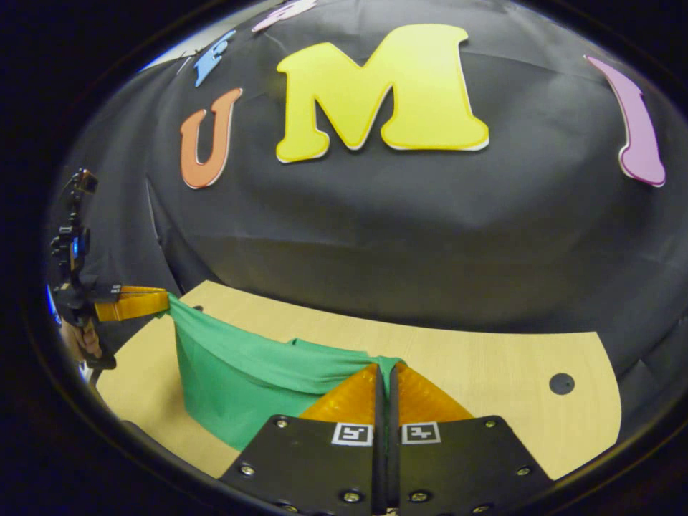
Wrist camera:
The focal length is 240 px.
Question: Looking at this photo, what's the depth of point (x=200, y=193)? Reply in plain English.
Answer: From where the picture was taken, point (x=200, y=193) is about 49.8 centimeters away.

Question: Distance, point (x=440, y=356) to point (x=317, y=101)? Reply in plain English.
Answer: The estimated distance from point (x=317, y=101) to point (x=440, y=356) is 52.6 centimeters.

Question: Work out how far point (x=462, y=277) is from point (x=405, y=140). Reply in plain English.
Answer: Taking depth into account, point (x=462, y=277) and point (x=405, y=140) are 24.9 centimeters apart.

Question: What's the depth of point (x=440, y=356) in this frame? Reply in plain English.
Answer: The distance between the lens and point (x=440, y=356) is 32.1 centimeters.

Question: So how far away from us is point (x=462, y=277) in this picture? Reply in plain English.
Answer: Seen from the camera, point (x=462, y=277) lies at a depth of 32.1 centimeters.

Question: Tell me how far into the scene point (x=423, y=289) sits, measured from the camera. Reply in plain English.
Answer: From the viewpoint of this photo, point (x=423, y=289) is 36.3 centimeters away.

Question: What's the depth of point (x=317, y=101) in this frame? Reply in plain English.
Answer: Seen from the camera, point (x=317, y=101) lies at a depth of 29.7 centimeters.

